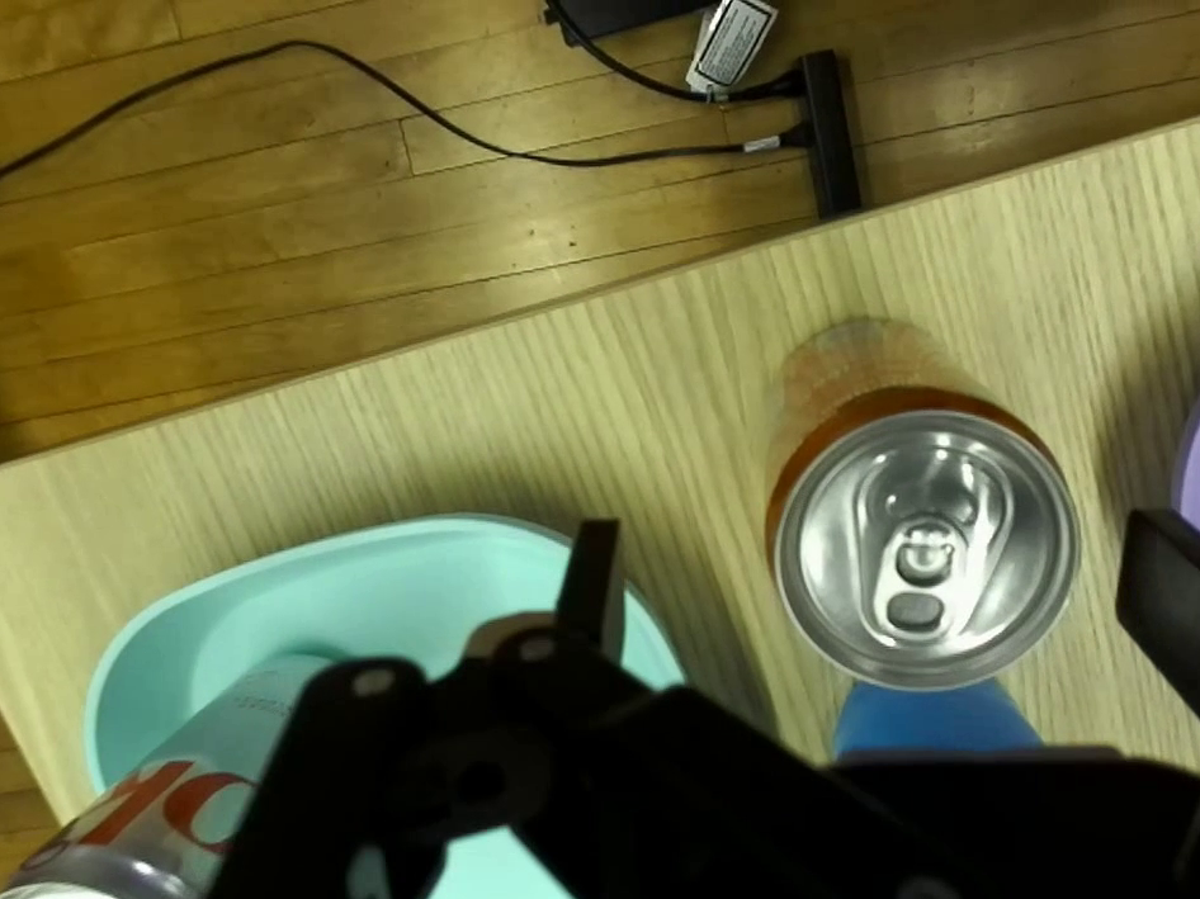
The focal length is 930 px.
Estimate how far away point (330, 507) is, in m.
0.287
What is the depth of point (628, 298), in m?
0.263
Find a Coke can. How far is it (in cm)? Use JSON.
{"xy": [128, 860], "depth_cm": 19.9}
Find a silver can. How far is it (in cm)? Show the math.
Position in the image: (924, 530)
Endpoints: (772, 494), (1074, 522)
Size in the image = sqrt((1074 - 772)^2 + (522 - 494)^2) = 303 px
True size: about 5.2 cm
Distance from the camera = focal length * true size / size in the image = 930 * 5.2 / 303 = 16.0 cm
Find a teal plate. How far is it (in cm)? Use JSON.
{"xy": [382, 591], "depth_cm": 28.9}
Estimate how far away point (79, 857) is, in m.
0.196
